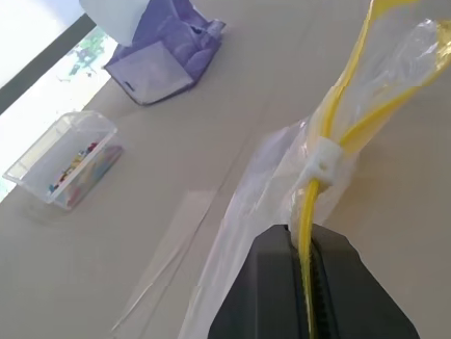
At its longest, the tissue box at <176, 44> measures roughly 12 cm.
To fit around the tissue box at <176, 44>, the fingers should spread 8 cm.
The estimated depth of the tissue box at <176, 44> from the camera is 42 cm.
